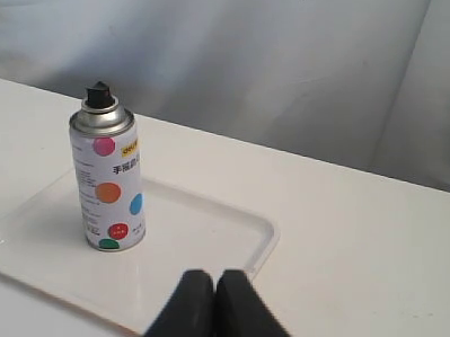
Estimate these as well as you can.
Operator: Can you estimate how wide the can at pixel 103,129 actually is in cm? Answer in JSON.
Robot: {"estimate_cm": 5.5}
